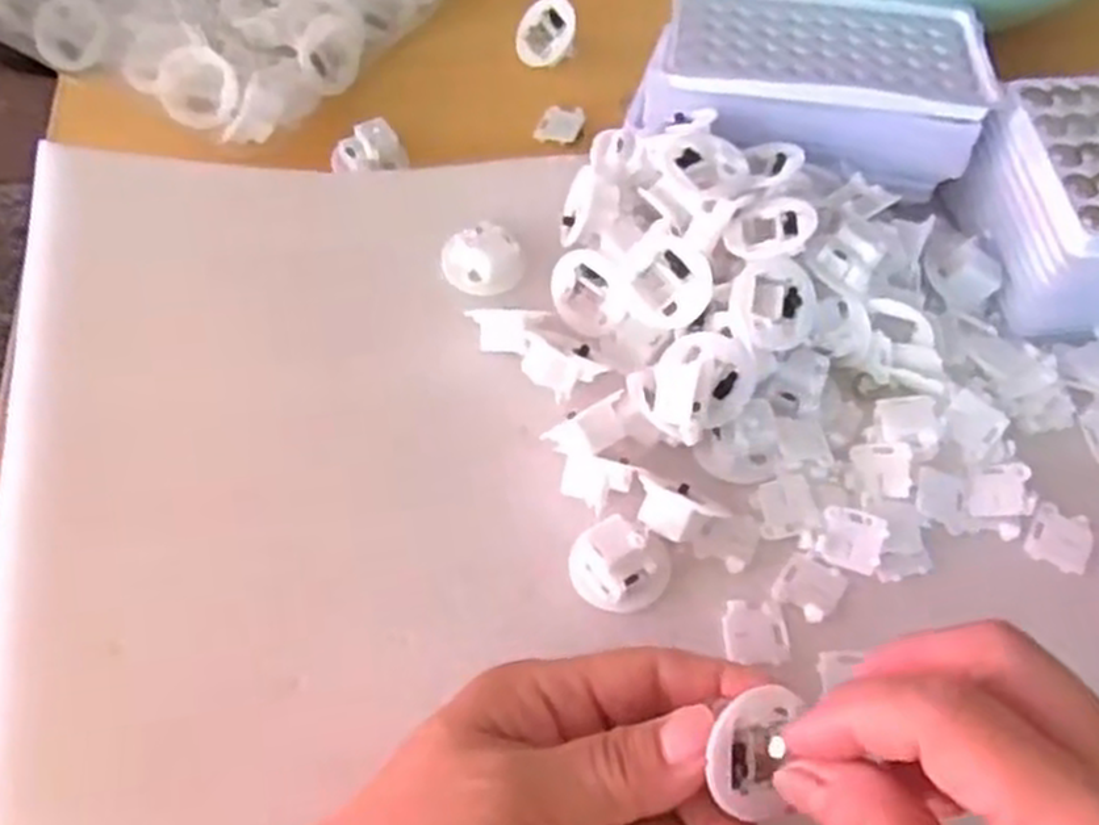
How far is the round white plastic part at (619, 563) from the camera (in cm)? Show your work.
Endpoints: (567, 565), (671, 565)
Real span ≈ 3.4 cm
Span in pixels = 671 - 567 = 104 px
Focal length ≈ 1020 px
Depth = focal length · real span / span in pixels = 1020 · 3.4 / 104 = 33.3 cm
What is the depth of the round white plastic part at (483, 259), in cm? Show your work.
Endpoints: (440, 260), (524, 260)
Real span ≈ 3.3 cm
Span in pixels = 524 - 440 = 84 px
Depth = focal length · real span / span in pixels = 1020 · 3.3 / 84 = 40.1 cm
